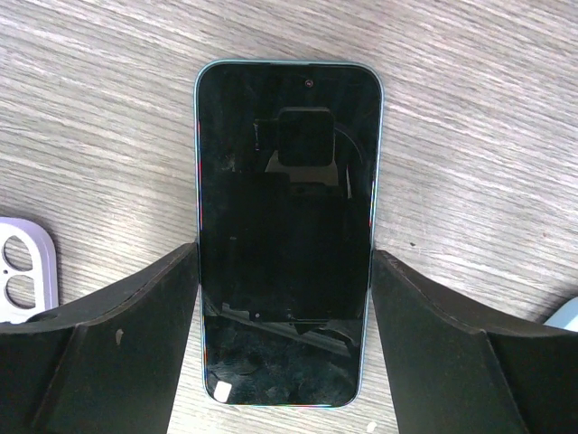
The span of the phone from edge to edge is 0.07 m.
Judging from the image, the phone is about 0.15 m long.
